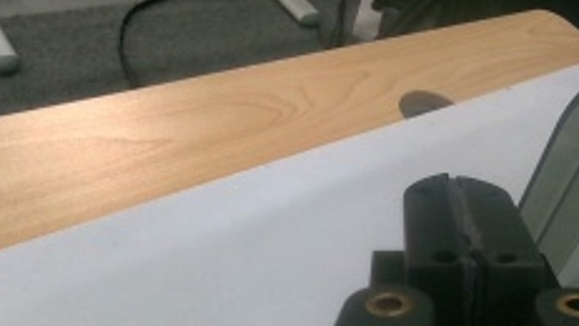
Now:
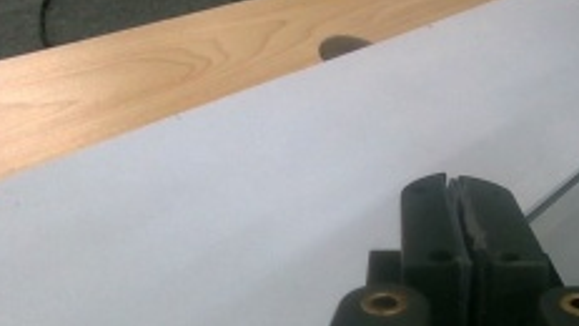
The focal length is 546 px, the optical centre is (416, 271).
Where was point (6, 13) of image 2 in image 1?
[89, 26]
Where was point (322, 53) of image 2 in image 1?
[402, 108]
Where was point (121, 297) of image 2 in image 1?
out of view
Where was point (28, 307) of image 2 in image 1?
out of view
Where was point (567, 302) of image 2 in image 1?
on the gripper
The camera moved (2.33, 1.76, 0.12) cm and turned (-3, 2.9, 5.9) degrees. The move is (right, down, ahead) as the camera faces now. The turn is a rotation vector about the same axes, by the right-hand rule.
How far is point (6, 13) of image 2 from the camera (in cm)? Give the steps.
Same point in image 1: (89, 26)
Lens distortion: small
Without the rotation = (89, 26) rotated by (3, -2.9, -5.9) degrees = (15, 21)
Disparity in x = 15 − 6 = 9 px, too small to triangulate
Depth ≈ 120.9 cm
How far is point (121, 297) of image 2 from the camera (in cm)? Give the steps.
Same point in image 1: out of view, so can't triangulate
Depth ≈ 21.0 cm
